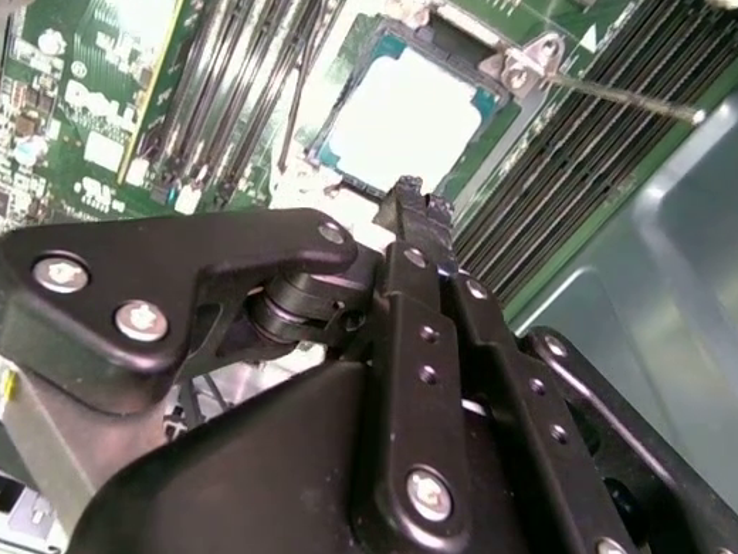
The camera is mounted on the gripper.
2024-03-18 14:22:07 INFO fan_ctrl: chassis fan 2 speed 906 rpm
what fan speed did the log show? the log showed chassis fan 2 at 906 rpm.
Checking: how far is the surface at (128, 81) from my camera right now, in m? about 0.198 meters
depth check: the surface at (27, 20) beyond the surface at (233, 463)? (Y/N) Y
Guess how far the cpu near (410, 115) is from the lens. In m, please. about 0.192 meters
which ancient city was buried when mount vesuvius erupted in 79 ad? pompeii was buried by the eruption, along with nearby towns like herculaneum.
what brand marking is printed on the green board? it has dell printed on it in white letters.
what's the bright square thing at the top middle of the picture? a processor in its socket
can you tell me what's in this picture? a black robot gripper is reaching over a green circuit board with a shiny processor in its socket and rows of memory slots beside it.
what is distance of the surface at (585, 519) to the camera
In m, please. about 0.070 meters
